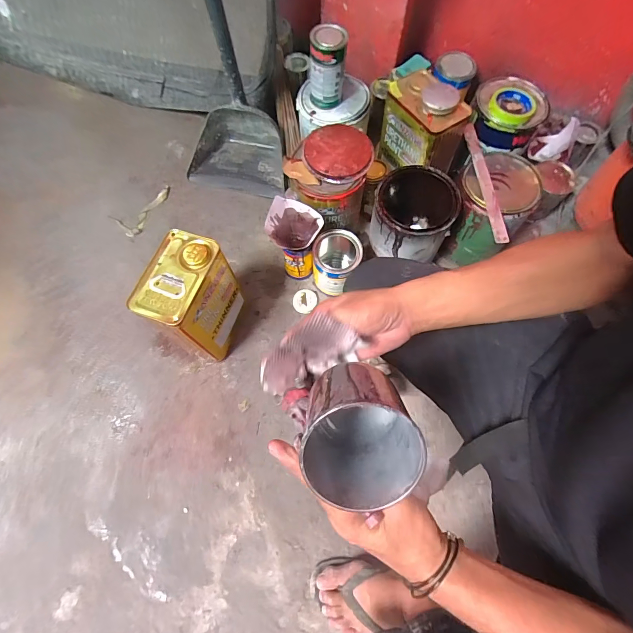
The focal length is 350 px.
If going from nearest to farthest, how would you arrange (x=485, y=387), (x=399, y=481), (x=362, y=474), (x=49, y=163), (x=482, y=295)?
(x=399, y=481) → (x=362, y=474) → (x=482, y=295) → (x=485, y=387) → (x=49, y=163)

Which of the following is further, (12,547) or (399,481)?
(12,547)

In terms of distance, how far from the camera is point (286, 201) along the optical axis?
0.729 metres

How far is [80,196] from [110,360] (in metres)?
0.460

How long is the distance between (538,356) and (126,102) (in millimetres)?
1202

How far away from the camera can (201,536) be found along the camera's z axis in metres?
0.667

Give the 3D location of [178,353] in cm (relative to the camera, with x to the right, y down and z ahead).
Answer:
(-31.0, 8.3, 78.8)

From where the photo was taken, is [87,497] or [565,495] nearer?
[565,495]

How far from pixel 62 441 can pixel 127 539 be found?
0.235m

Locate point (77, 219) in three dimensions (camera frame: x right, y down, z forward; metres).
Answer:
(-0.609, -0.247, 0.894)

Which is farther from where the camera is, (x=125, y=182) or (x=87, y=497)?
(x=125, y=182)

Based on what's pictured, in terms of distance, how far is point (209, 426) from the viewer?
740mm

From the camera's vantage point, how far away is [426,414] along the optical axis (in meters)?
0.740

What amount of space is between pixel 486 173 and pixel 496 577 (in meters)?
0.666

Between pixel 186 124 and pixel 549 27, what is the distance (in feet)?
3.025

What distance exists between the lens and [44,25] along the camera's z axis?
924mm

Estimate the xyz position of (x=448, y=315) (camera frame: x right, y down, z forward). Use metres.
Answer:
(0.145, -0.001, 0.385)

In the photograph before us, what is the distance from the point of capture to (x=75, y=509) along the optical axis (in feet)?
2.183

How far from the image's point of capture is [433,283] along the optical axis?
1.244 feet

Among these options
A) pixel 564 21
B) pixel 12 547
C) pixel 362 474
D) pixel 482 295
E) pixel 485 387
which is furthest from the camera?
pixel 564 21

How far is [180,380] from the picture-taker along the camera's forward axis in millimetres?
766

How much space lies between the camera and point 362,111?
2.437 feet

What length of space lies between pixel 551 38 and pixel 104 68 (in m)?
1.127
